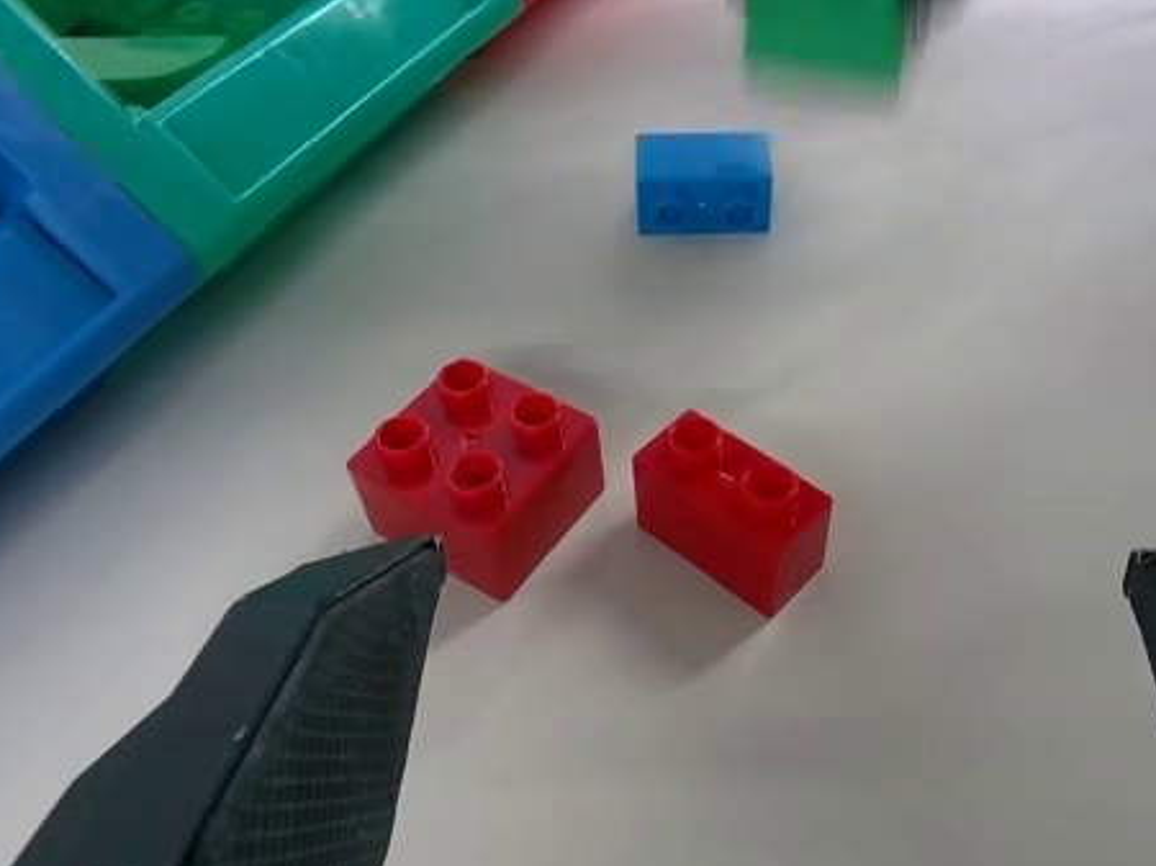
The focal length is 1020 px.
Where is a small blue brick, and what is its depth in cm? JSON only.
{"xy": [702, 181], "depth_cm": 24.0}
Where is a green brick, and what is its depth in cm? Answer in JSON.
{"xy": [828, 1], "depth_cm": 21.3}
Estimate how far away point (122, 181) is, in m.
0.20
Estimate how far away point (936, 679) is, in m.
0.17
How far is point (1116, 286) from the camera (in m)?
0.23
